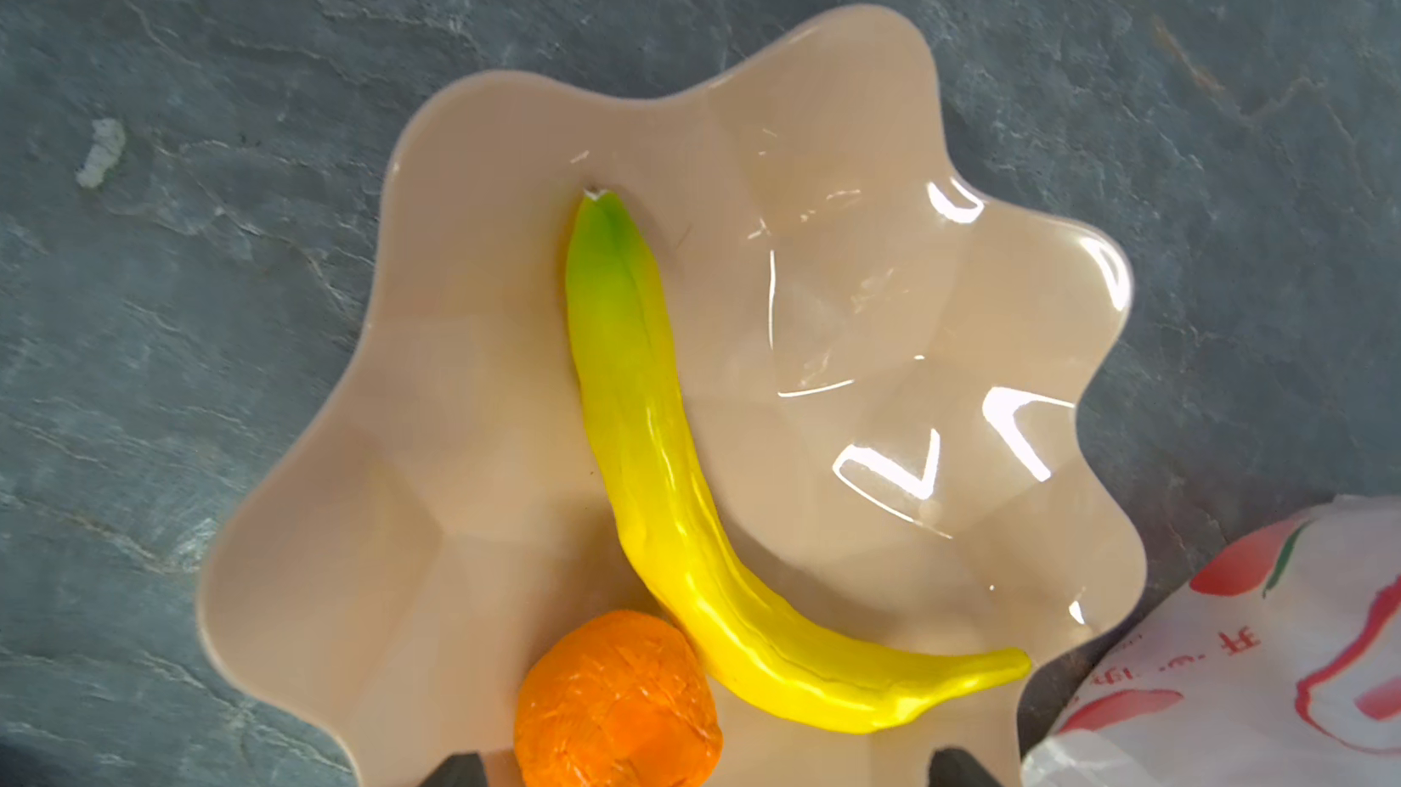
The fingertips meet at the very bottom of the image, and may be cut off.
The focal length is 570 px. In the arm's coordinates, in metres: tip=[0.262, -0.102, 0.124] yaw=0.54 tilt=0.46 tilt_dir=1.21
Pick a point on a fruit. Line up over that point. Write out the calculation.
Fruit: at (619, 740)
Spot straight below the gripper: (574, 569)
Error right in the image ≈ 0.002 m
Error up in the image ≈ -0.029 m
Image right, in the arm's axes = (cos(yaw), sin(yaw)) = (cos(0.54), sin(0.54)) = (0.858, 0.514)
Image up, in the arm's axes = (-sin(yaw), cos(yaw)) = (-0.514, 0.858)
Move = error right × image right + error up × image up = 0.002 × (0.858, 0.514) + (-0.029) × (-0.514, 0.858) = (0.017, -0.024) m
Target = tip + move = (0.262, -0.102) + (0.017, -0.024) = (0.279, -0.126) m
Distance to move = √(0.017² + (-0.024)²) = 0.029 m
Lined up to begin with (within 0.02 m)? 0.029 ≥ 0.02, so no
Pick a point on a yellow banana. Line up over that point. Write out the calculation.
Yellow banana: at (840, 684)
Spot straight below the gripper: (574, 569)
Error right in the image ≈ 0.075 m
Error up in the image ≈ -0.031 m
Image right, in the arm's axes = (cos(yaw), sin(yaw)) = (cos(0.54), sin(0.54)) = (0.858, 0.514)
Image up, in the arm's axes = (-sin(yaw), cos(yaw)) = (-0.514, 0.858)
Move = error right × image right + error up × image up = 0.075 × (0.858, 0.514) + (-0.031) × (-0.514, 0.858) = (0.080, 0.012) m
Target = tip + move = (0.262, -0.102) + (0.080, 0.012) = (0.342, -0.090) m
Distance to move = √(0.080² + 0.012²) = 0.081 m
Lined up to begin with (within 0.02 m)? 0.081 ≥ 0.02, so no
